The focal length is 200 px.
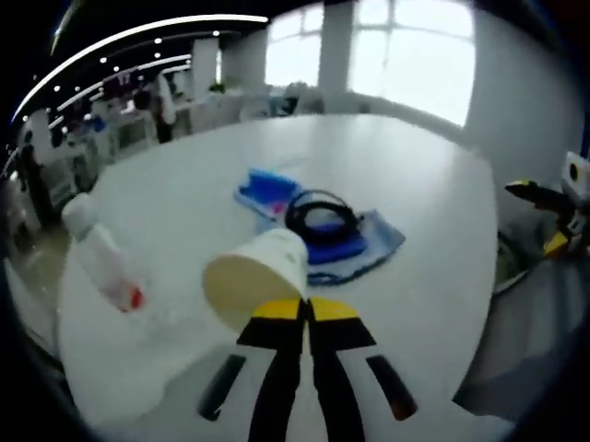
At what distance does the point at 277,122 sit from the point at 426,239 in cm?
91.9

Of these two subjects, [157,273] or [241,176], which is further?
[241,176]

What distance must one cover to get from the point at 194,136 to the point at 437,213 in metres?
0.976

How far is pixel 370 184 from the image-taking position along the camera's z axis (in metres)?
0.466

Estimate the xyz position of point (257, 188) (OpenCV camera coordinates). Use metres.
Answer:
(-0.090, -0.056, 0.384)

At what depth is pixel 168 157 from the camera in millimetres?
574

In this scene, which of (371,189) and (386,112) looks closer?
(371,189)

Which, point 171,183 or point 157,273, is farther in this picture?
point 171,183

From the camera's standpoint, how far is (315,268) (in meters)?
0.257

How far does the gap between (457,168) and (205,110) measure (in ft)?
9.990

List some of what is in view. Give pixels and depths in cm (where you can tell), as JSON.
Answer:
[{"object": "blue packet", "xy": [267, 191], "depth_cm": 37.3}, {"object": "coiled black cable", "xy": [318, 214]}, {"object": "paper cup", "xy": [256, 277], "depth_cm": 10.4}]

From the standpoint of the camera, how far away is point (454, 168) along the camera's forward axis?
0.683 m

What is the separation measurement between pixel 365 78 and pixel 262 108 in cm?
150.1

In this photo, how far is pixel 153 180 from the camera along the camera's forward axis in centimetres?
43.7

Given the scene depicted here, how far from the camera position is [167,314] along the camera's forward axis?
0.598 feet

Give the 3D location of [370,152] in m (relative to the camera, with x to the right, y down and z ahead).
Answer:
(0.247, -0.233, 0.661)

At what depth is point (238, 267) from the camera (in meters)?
0.104

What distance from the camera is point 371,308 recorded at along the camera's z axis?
21.7 cm
